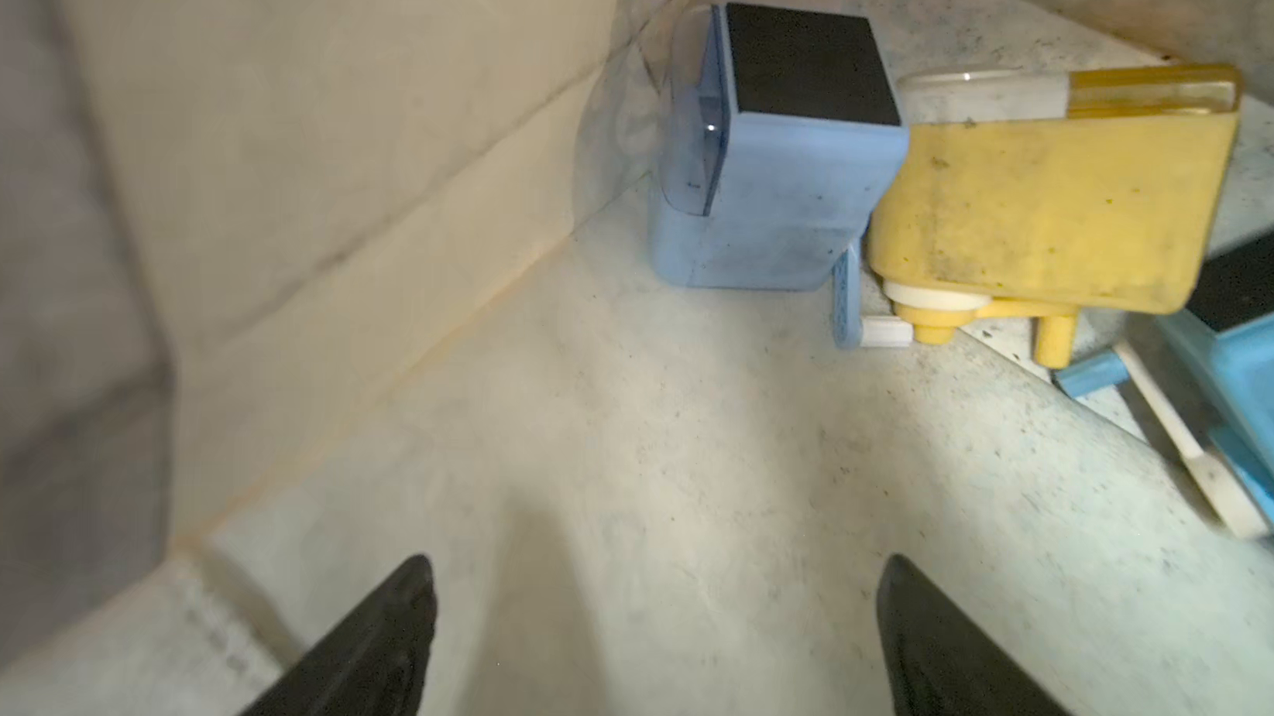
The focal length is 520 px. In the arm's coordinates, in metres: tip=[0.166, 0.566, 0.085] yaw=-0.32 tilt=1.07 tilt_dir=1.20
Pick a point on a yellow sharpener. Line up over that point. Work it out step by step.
Yellow sharpener: pixel (1047, 210)
Where the gripper would land: (632, 623)
Offset right in the picture ≈ 0.122 m
Offset up in the picture ≈ 0.102 m
Picture right, in the arm's axes = (cos(yaw), sin(yaw)) = (cos(-0.32), sin(-0.32)) = (0.949, -0.315)
Picture up, in the arm's axes = (-sin(yaw), cos(yaw)) = (0.315, 0.949)
Move = offset right × picture right + offset up × picture up = 0.122 × (0.949, -0.315) + 0.102 × (0.315, 0.949) = (0.148, 0.058) m
New position = tip + move = (0.166, 0.566) + (0.148, 0.058) = (0.314, 0.624) m
Length of the move = √(0.148² + 0.058²) = 0.159 m
Lined up already (within 0.02 m)? 0.159 ≥ 0.02, so no
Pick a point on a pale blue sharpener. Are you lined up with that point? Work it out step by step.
Pale blue sharpener: pixel (774, 164)
Where the gripper would land: (632, 623)
Offset right in the picture ≈ 0.031 m
Offset up in the picture ≈ 0.097 m
Picture right, in the arm's axes = (cos(yaw), sin(yaw)) = (cos(-0.32), sin(-0.32)) = (0.949, -0.315)
Picture up, in the arm's axes = (-sin(yaw), cos(yaw)) = (0.315, 0.949)
Move = offset right × picture right + offset up × picture up = 0.031 × (0.949, -0.315) + 0.097 × (0.315, 0.949) = (0.060, 0.082) m
New position = tip + move = (0.166, 0.566) + (0.060, 0.082) = (0.226, 0.648) m
Length of the move = √(0.060² + 0.082²) = 0.102 m
Lined up (within 0.02 m)? 0.102 ≥ 0.02, so no
